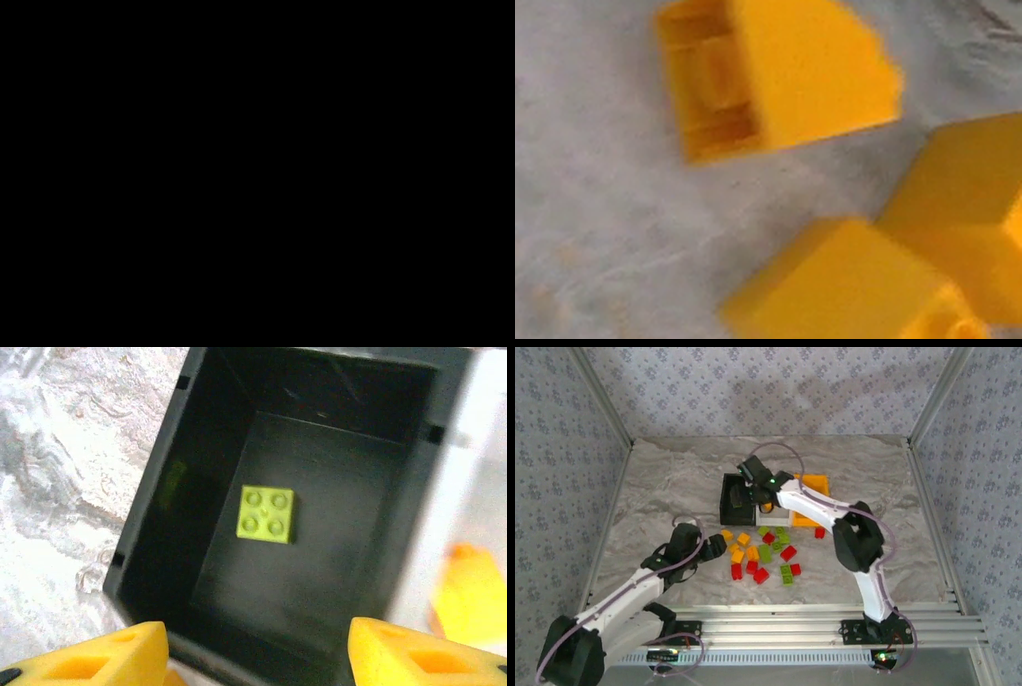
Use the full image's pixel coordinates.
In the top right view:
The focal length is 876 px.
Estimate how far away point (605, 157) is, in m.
0.166
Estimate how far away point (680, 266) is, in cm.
16.9
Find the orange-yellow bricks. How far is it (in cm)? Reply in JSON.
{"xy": [853, 333], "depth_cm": 15.5}
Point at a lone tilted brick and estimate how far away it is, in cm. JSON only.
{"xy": [775, 54], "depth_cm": 14.8}
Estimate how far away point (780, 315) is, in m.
0.160
